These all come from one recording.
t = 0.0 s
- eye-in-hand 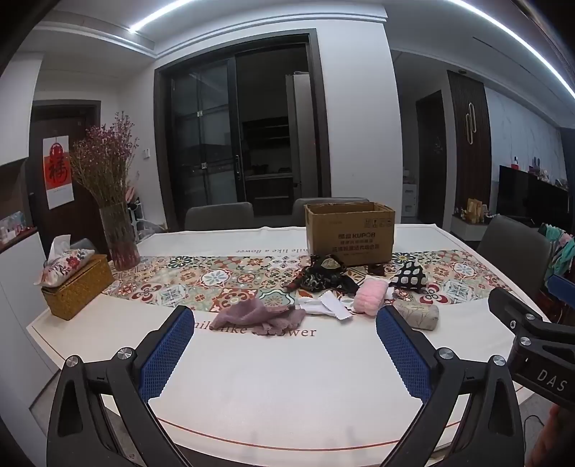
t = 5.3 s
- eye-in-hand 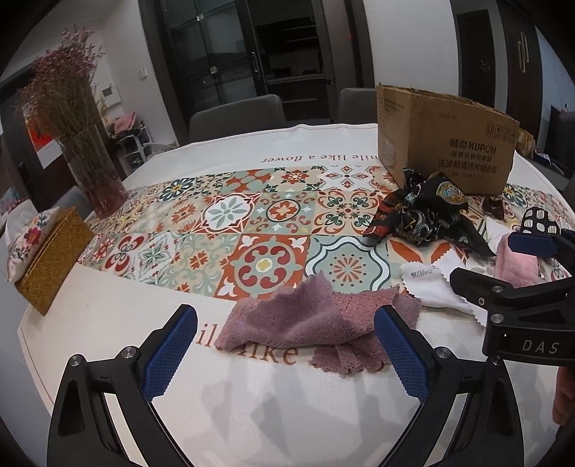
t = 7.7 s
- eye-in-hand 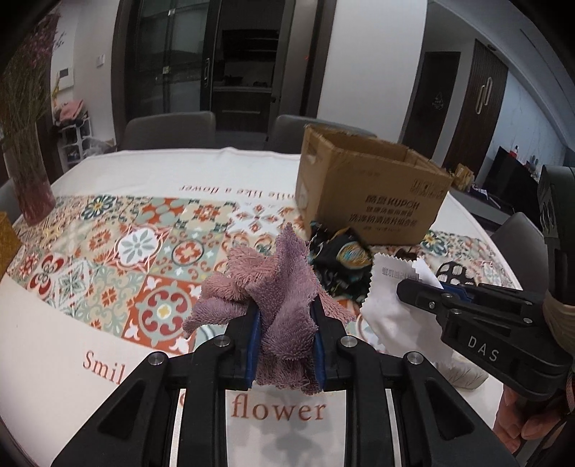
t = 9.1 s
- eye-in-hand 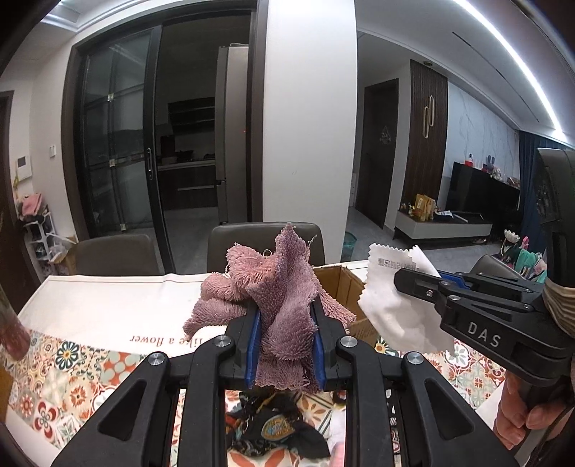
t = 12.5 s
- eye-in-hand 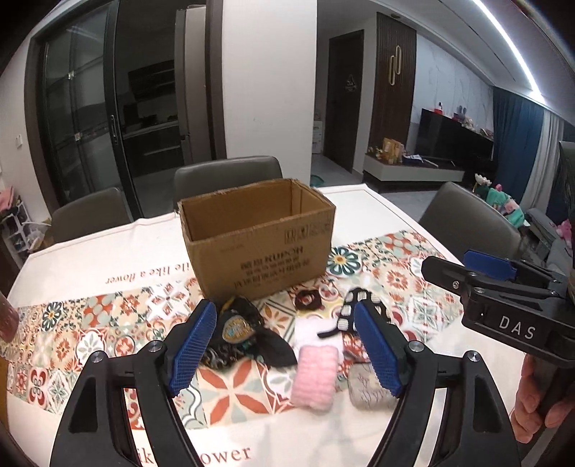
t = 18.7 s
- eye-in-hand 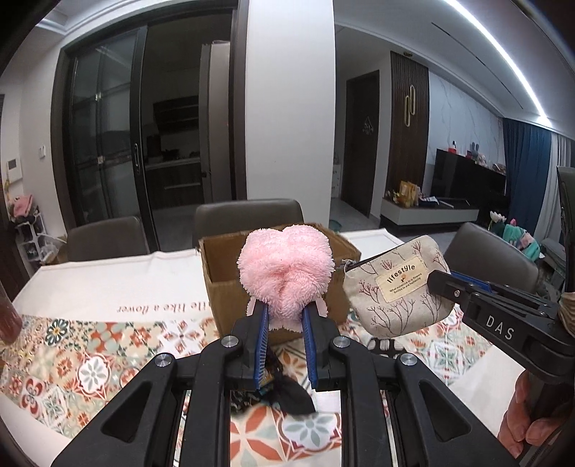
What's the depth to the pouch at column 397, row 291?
6.8 inches
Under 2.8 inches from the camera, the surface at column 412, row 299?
No
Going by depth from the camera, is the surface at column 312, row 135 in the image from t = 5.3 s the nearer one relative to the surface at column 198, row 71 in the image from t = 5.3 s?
Yes
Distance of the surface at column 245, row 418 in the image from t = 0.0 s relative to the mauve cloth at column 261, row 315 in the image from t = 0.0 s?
7.6 inches
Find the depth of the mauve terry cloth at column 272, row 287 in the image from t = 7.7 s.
4.2 inches
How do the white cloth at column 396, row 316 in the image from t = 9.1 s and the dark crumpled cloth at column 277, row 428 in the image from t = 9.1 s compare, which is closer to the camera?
The white cloth
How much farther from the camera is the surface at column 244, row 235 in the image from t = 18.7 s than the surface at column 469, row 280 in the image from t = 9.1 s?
10.9 inches
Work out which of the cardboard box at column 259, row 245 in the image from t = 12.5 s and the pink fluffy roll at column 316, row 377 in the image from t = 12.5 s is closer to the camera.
The pink fluffy roll
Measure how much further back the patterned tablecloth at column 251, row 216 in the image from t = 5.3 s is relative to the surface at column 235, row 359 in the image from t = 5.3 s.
5.6 inches
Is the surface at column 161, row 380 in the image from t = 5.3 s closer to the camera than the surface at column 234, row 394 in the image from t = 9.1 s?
Yes
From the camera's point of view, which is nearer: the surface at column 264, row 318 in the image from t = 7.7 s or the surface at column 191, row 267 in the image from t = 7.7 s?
The surface at column 264, row 318 in the image from t = 7.7 s
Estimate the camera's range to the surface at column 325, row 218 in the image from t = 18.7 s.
63.5 inches
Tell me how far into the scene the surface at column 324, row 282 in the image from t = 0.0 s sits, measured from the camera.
19.6 inches
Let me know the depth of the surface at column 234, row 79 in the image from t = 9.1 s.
45.1 inches
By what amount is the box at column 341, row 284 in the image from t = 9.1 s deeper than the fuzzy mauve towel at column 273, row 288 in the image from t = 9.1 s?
12.4 inches
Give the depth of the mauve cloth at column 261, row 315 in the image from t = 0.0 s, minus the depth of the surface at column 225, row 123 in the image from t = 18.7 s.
-35.2 inches
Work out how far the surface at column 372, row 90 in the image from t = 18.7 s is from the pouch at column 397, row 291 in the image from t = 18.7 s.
123.8 inches
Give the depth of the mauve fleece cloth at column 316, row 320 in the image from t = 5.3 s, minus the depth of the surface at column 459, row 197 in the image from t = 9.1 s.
-85.7 inches
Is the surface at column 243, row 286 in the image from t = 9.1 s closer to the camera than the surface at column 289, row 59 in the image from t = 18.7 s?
Yes
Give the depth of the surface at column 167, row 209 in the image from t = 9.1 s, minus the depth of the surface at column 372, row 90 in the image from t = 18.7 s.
35.0 inches
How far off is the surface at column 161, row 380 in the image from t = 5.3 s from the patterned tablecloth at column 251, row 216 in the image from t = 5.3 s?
10.5 inches
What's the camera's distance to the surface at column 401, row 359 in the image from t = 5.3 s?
3.0 inches
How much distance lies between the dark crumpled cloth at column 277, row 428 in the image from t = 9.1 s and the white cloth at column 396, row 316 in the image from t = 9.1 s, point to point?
8.7 inches
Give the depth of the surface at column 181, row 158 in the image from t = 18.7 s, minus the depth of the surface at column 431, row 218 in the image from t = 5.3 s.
106.1 inches
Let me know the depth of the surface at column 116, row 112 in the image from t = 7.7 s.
44.0 inches
